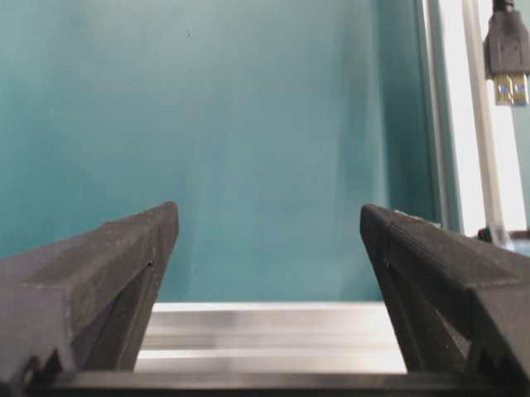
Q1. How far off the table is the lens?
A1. Approx. 242 millimetres.

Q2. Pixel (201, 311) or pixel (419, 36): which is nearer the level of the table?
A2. Pixel (419, 36).

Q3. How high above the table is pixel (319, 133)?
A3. Approx. 0 millimetres.

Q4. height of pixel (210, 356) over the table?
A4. Approx. 25 millimetres.

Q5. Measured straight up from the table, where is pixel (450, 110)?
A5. Approx. 21 millimetres.

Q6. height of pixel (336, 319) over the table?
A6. Approx. 27 millimetres.

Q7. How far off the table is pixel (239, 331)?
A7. Approx. 25 millimetres.

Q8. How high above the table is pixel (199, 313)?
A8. Approx. 27 millimetres.

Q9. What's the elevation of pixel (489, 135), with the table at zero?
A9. Approx. 21 millimetres.

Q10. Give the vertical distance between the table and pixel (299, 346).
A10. Approx. 24 millimetres.

